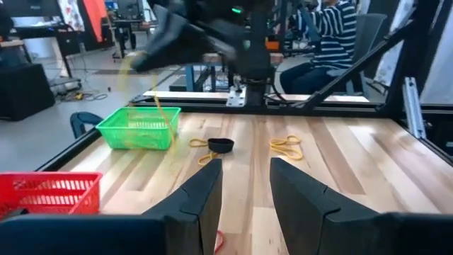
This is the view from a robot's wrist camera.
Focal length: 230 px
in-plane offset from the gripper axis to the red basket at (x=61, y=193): 252 millimetres to the left and 145 millimetres down
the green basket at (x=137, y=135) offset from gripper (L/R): 193 millimetres to the left
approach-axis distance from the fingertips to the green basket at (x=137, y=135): 331 millimetres
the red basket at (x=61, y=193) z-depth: 329 millimetres
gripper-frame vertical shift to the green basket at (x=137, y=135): 113 millimetres down
